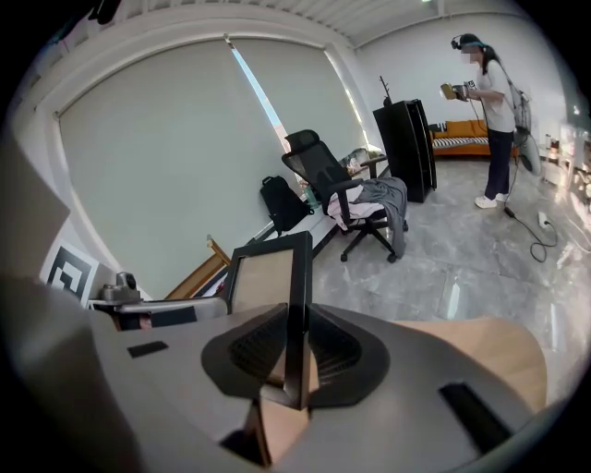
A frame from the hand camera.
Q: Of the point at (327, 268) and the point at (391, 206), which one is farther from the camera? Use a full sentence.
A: Between the point at (327, 268) and the point at (391, 206), the one that lies farther from the camera is the point at (327, 268).
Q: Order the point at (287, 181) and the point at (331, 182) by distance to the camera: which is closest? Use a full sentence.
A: Of the two, the point at (287, 181) and the point at (331, 182), the one nearest the camera is the point at (331, 182).
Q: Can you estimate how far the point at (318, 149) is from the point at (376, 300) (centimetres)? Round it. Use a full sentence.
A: Going straight from the point at (376, 300) to the point at (318, 149) covers 134 cm.
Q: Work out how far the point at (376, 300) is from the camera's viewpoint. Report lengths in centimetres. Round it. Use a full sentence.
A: The camera sees the point at (376, 300) at a depth of 81 cm.
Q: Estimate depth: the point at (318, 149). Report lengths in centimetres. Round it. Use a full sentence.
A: The range from the camera to the point at (318, 149) is 118 cm.
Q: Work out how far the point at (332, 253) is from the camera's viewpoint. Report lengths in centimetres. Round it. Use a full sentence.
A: From the viewpoint of this photo, the point at (332, 253) is 138 cm away.
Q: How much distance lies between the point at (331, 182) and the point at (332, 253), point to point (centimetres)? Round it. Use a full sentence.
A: As the crow flies, the point at (331, 182) to the point at (332, 253) is 68 cm.
